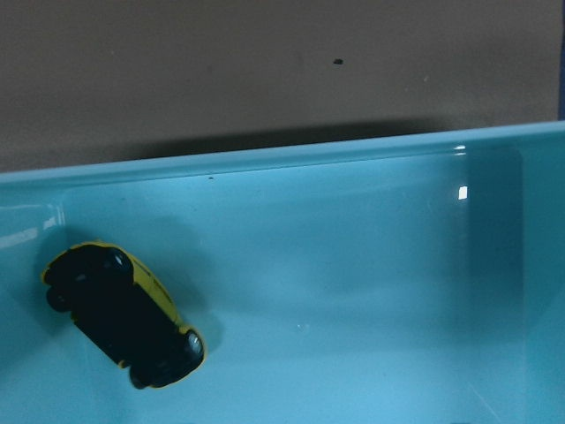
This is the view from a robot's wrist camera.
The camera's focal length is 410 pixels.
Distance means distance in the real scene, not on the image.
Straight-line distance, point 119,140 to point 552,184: 11.0 in.
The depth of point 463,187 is 10.5 in.
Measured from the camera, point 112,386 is 11.0 in away.
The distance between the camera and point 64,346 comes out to 10.3 in.
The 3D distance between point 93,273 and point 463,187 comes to 9.3 in.
